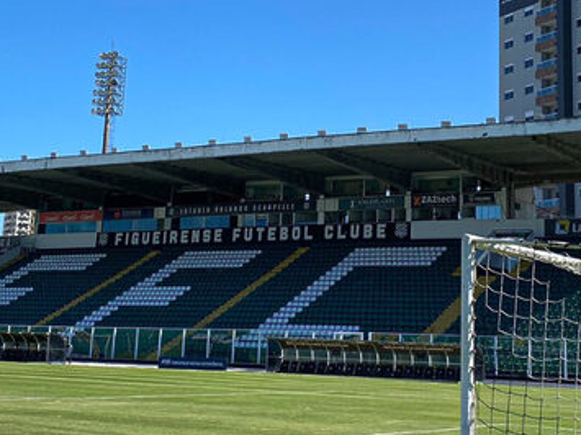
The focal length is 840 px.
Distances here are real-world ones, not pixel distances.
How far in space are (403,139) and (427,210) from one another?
709 centimetres

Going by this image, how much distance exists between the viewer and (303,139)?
42.7 metres

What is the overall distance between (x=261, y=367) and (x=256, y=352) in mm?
672

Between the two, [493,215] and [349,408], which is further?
[493,215]

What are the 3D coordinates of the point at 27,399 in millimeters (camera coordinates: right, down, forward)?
(-4776, 3319, 15480)

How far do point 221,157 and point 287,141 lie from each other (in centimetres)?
420

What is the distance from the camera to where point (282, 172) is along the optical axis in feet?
159

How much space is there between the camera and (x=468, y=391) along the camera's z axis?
6.67m

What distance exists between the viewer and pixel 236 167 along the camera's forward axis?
47.8 m

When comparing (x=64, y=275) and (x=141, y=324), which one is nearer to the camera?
(x=141, y=324)

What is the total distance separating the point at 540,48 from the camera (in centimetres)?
7884

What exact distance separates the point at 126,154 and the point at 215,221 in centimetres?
743

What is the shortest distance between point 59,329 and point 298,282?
41.3ft

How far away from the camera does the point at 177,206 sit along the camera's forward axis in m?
53.6

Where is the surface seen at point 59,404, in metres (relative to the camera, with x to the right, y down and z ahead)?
(-3.97, 3.24, 14.66)

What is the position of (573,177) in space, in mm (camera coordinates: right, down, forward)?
(15663, -2217, 45523)

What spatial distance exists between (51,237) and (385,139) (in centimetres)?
2719

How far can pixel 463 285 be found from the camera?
23.0 ft

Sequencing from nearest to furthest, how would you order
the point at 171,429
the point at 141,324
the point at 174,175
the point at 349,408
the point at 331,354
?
the point at 171,429, the point at 349,408, the point at 331,354, the point at 141,324, the point at 174,175

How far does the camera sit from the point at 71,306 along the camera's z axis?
46.6 m

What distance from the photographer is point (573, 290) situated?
35.4 metres

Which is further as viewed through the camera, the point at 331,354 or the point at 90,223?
the point at 90,223

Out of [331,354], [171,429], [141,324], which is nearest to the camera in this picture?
[171,429]
